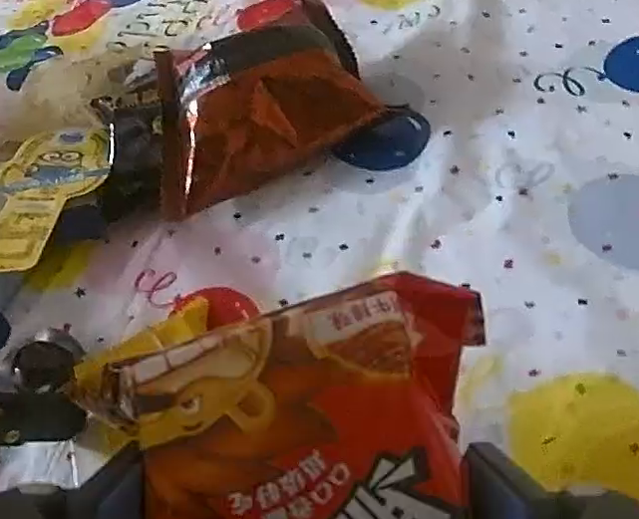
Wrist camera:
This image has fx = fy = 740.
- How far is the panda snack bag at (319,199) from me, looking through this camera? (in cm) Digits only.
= not in the image
